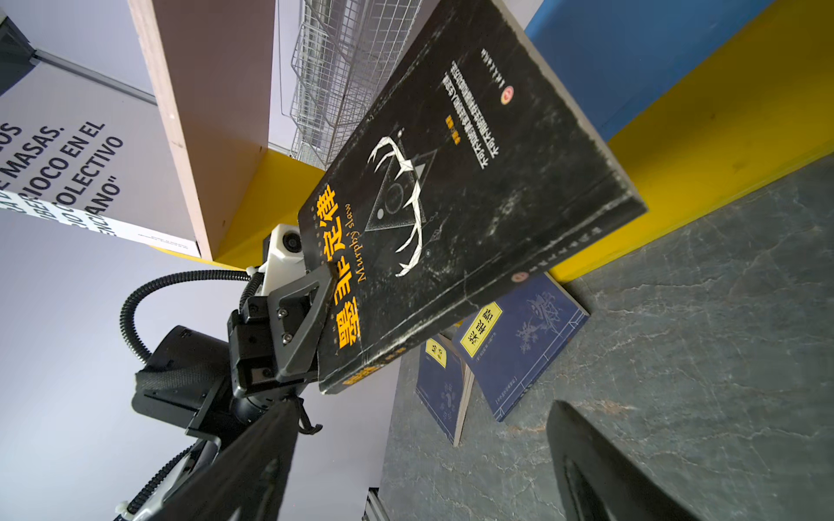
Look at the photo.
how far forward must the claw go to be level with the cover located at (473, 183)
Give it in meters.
0.064
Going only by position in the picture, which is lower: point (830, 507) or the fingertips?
Point (830, 507)
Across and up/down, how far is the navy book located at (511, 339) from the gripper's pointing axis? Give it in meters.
0.125 right; 0.187 down
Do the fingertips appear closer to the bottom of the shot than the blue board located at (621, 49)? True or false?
True
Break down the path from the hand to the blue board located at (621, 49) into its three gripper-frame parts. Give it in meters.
0.133 right; 0.112 up; 0.162 forward
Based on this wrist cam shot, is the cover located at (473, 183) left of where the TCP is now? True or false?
False
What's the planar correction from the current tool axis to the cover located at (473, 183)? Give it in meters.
0.025 right; 0.055 up
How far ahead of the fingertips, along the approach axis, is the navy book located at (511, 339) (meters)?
0.237
